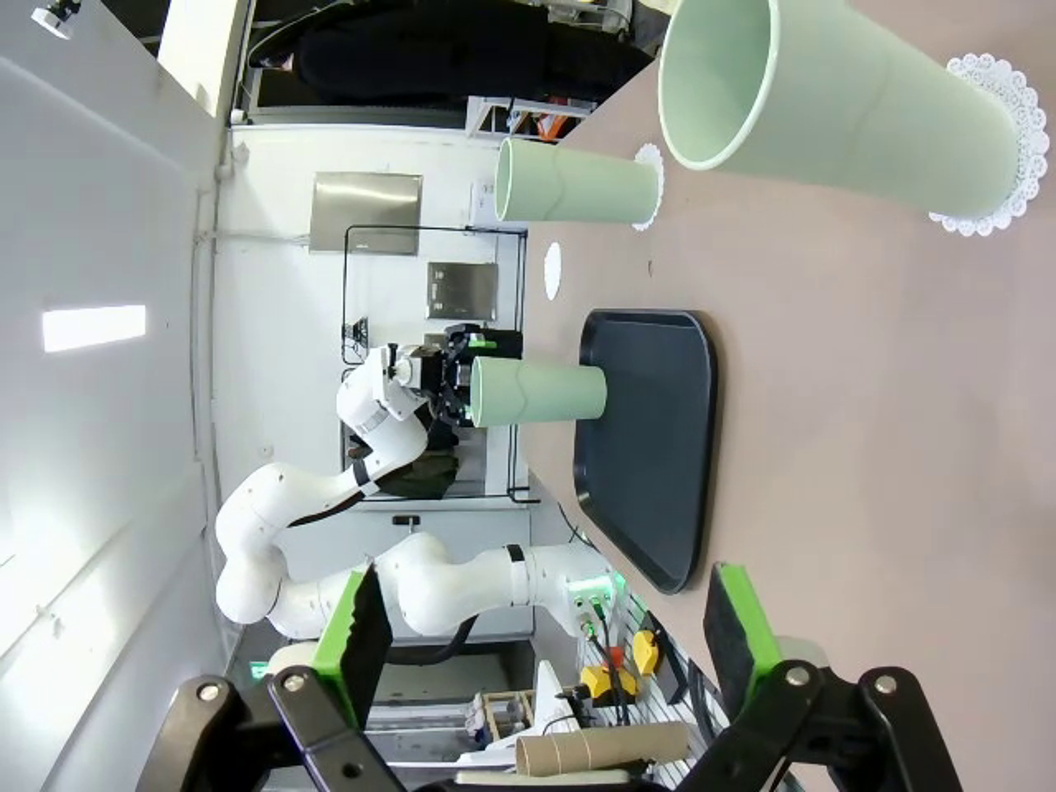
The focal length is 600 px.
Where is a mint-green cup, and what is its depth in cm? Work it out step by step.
Location: (512, 391)
Endpoints: (471, 392), (606, 392)
Apparent size = 606 − 471 = 135 px
True size ≈ 16.5 cm
Distance = focal length × true size ÷ apparent size = 600 × 16.5 ÷ 135 = 73.3 cm
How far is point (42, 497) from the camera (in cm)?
177.4
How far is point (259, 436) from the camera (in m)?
4.106
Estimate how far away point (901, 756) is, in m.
0.070
